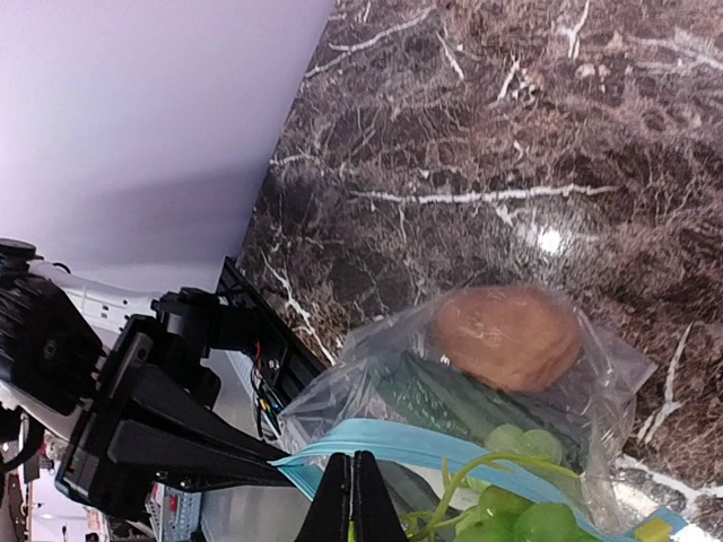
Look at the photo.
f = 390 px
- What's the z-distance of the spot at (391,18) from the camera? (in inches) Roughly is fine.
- The camera is 17 in from the spot at (391,18).
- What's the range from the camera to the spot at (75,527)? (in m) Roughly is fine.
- Close to 2.16 m.
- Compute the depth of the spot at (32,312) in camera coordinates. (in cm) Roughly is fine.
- Maybe 9 cm.
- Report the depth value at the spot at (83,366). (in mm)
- 121 mm.
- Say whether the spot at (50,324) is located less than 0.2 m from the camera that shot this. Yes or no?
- Yes.
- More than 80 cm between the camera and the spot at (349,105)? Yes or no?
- No.
